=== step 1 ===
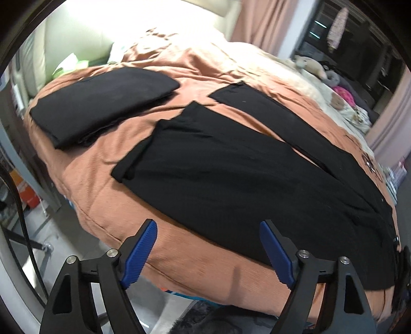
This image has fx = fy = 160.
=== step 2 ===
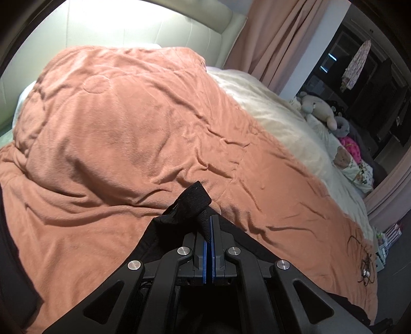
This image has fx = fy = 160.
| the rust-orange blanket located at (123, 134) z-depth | 20.0 cm |
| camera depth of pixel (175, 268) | 6.6 cm |
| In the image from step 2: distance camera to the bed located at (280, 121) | 55.2 cm |
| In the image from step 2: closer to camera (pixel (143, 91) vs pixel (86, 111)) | pixel (86, 111) |
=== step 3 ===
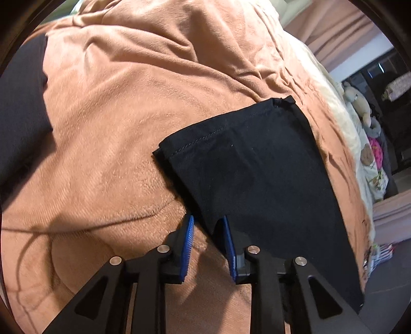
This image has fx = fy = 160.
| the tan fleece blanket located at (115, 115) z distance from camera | 9.7 cm |
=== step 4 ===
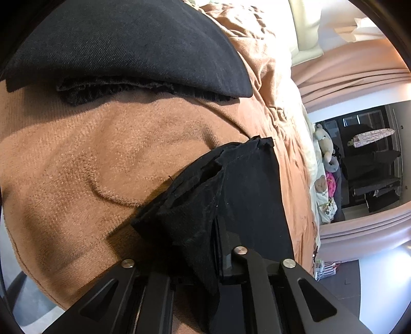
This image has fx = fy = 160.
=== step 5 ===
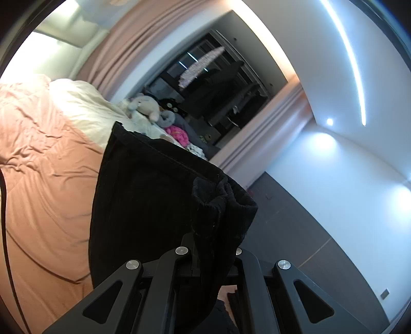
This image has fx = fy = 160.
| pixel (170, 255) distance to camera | 7.5 cm |
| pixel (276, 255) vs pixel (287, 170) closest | pixel (276, 255) |
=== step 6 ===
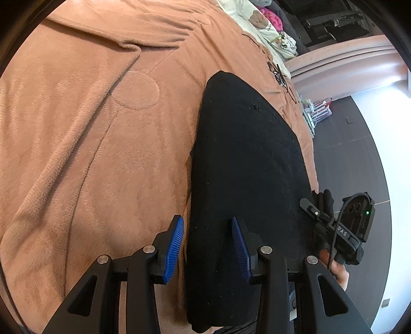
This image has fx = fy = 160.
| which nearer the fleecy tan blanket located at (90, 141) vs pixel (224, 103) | the fleecy tan blanket located at (90, 141) |
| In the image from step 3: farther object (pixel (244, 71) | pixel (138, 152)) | pixel (244, 71) |
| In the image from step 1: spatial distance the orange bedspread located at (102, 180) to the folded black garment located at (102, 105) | 12.3 cm |
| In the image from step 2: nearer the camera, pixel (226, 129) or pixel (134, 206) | pixel (134, 206) |
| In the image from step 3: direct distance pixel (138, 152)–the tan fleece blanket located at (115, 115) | 3.7 cm |
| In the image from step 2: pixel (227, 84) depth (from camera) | 53.6 cm |
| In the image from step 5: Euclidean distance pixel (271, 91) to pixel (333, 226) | 192.3 cm |
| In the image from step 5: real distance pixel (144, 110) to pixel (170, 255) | 147.8 cm |
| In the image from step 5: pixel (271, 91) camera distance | 189.3 cm |
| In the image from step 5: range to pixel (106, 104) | 92.1 cm |
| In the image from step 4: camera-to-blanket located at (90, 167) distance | 6.1 cm |
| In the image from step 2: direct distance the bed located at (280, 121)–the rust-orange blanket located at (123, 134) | 57.0 cm |
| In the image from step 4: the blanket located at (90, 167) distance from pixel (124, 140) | 2.6 cm |
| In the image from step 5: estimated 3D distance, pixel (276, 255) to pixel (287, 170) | 103.5 cm |
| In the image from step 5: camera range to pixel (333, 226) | 107.3 cm |
